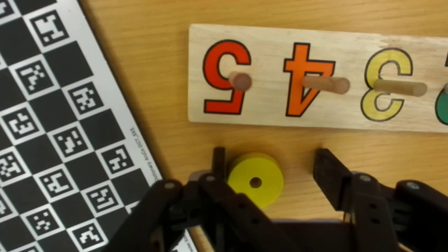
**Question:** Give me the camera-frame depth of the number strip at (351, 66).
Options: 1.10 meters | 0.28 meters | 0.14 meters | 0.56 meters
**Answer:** 0.14 meters

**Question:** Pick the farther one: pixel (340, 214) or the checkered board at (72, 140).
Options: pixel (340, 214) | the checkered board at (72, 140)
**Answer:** pixel (340, 214)

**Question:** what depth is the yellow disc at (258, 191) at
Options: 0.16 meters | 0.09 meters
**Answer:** 0.16 meters

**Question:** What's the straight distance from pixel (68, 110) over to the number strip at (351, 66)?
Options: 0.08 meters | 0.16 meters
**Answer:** 0.16 meters

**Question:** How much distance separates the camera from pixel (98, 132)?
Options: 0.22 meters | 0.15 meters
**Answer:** 0.15 meters

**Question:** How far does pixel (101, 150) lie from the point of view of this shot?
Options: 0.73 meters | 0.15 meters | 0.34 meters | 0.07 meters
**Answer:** 0.15 meters

